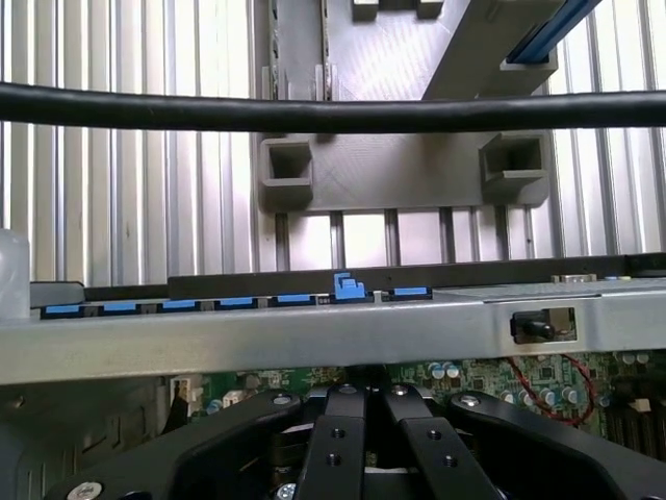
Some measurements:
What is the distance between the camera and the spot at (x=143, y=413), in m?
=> around 0.230 m
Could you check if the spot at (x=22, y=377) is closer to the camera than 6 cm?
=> no
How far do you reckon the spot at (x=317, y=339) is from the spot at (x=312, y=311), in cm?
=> around 0.8 cm
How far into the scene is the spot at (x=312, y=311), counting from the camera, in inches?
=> around 4.7 in
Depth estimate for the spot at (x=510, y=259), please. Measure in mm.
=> around 278 mm
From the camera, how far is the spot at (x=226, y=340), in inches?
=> around 4.7 in
